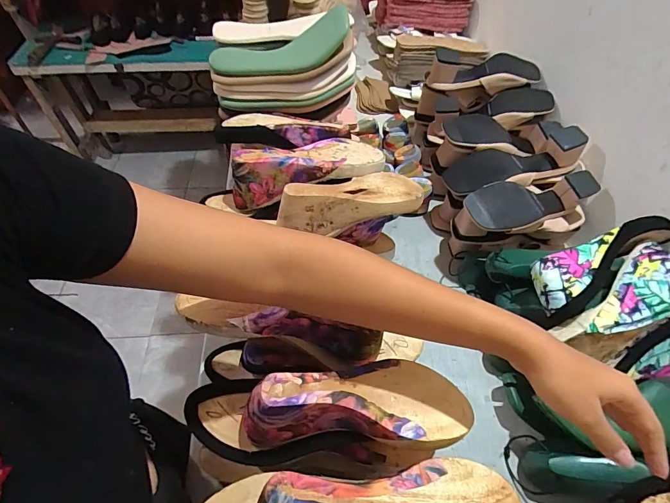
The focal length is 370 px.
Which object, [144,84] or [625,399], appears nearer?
[625,399]

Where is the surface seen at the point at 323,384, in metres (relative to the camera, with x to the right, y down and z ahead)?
(-0.011, 0.127, 0.358)

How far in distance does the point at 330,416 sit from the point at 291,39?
2.016 ft

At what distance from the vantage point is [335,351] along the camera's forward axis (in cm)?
43.7

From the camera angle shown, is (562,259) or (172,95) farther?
(172,95)

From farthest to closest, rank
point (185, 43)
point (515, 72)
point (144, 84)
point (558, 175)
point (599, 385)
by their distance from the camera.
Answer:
point (144, 84) → point (185, 43) → point (515, 72) → point (558, 175) → point (599, 385)

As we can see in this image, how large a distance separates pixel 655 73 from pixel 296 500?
2.472 ft

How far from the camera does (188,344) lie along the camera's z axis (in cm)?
137.8

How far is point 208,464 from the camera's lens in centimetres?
47.4

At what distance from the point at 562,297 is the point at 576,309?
21 mm

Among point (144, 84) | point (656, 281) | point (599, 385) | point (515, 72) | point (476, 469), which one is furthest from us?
point (144, 84)

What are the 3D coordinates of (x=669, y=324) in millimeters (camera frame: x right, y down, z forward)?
(424, 93, 474)

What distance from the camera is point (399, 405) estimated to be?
0.35 metres

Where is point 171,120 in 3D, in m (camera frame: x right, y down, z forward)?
(-0.872, -0.695, 1.987)

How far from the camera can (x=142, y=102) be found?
7.239 feet

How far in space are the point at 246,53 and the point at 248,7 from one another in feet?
0.81

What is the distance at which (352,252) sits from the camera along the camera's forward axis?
0.32 m

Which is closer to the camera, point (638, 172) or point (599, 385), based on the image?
point (599, 385)

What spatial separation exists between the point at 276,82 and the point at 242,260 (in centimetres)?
44.1

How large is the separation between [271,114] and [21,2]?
1748mm

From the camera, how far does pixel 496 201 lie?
24.88 inches

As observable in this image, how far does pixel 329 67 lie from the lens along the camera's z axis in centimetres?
60.9

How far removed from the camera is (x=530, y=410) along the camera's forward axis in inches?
21.27
